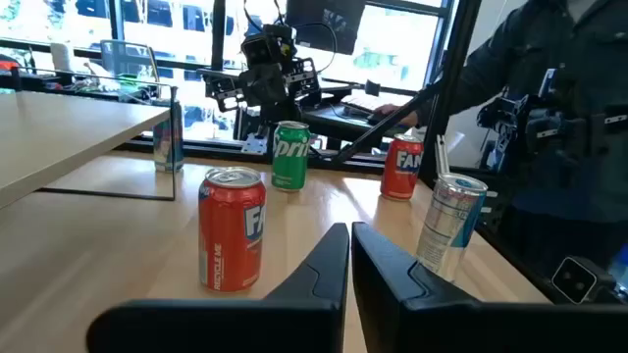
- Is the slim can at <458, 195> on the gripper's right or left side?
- right
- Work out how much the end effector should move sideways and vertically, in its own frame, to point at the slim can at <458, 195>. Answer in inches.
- right: 5.5 inches and down: 3.0 inches
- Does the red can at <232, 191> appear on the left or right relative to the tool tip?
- left
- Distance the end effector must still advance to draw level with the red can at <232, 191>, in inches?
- 6.7 inches
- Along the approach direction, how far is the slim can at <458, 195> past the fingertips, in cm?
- 21.4 centimeters
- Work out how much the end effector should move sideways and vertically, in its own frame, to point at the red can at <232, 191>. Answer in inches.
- left: 3.5 inches and down: 2.1 inches
